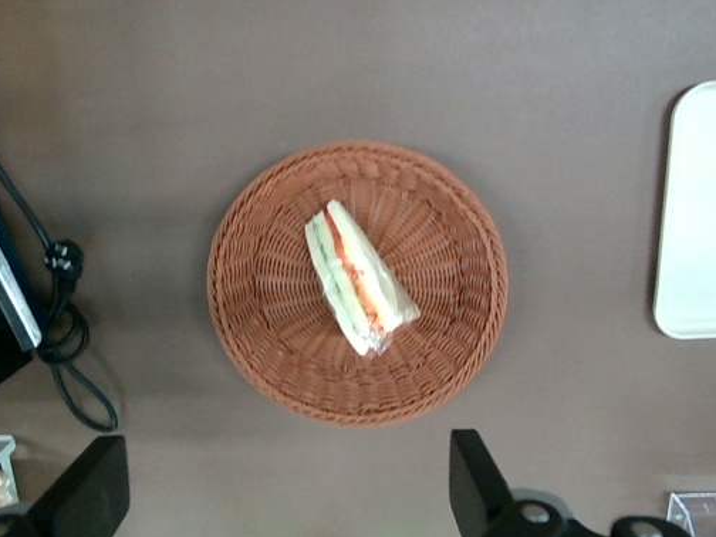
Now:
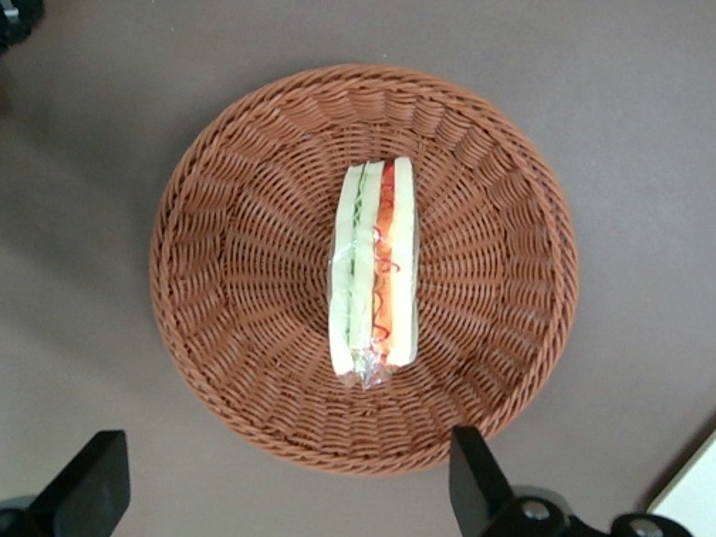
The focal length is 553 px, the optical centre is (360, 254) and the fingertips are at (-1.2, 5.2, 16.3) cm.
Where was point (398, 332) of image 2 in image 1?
[381, 310]
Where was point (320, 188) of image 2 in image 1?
[297, 247]
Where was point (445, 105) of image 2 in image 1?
[333, 157]
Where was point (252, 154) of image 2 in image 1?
[245, 255]
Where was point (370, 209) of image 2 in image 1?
[329, 246]
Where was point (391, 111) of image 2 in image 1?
[306, 178]
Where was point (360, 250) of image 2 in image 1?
[336, 275]
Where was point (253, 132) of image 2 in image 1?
[237, 243]
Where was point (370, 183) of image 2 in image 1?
[321, 229]
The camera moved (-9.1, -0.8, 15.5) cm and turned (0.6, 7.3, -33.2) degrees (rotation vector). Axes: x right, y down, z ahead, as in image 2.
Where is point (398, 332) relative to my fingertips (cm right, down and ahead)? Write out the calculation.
Same point in image 1: (381, 310)
Lens distortion: small
With the camera's turn undone = (381, 310) rotated by (-0.6, -7.3, 33.2) degrees = (278, 298)
Shift in x = 278 - 398 = -120 px
Pixels from centre = 278 - 360 = -82 px
Depth = (focal length · move right - pixels from centre · move ahead) / shift = (553 · (-9.1) - (-82) · 15.5) / (-120) = (-5032.3 - (-1271)) / (-120) = -3761.3 / (-120) = 31.3 cm
Right of the camera = (x - centre x) · depth / focal length = (398 - 360) · 31.3 / 553 = 2.2 cm
Down from the camera = (y - centre y) · depth / focal length = (332 - 254) · 31.3 / 553 = 4.4 cm
Offset = (right, down, depth) - fingertips = (2.2, 4.4, 31.3) - (-1.2, 5.2, 16.3) = (3.4, -0.8, 15.0) cm
Between the fingers? no
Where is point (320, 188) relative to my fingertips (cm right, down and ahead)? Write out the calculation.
Same point in image 1: (297, 247)
Lens distortion: small
With the camera's turn undone = (297, 247) rotated by (-0.6, -7.3, 33.2) degrees = (241, 198)
Shift in x = 241 - 320 = -79 px
Pixels from centre = 241 - 360 = -119 px
Depth = (focal length · move right - pixels from centre · move ahead) / shift = (553 · (-9.1) - (-119) · 15.5) / (-79) = (-5032.3 - (-1844.5)) / (-79) = -3187.8 / (-79) = 40.4 cm
Right of the camera = (x - centre x) · depth / focal length = (320 - 360) · 40.4 / 553 = -2.9 cm
Down from the camera = (y - centre y) · depth / focal length = (188 - 254) · 40.4 / 553 = -4.8 cm
Offset = (right, down, depth) - fingertips = (-2.9, -4.8, 40.4) - (-1.2, 5.2, 16.3) = (-1.7, -10.0, 24.1) cm
Between the fingers? no
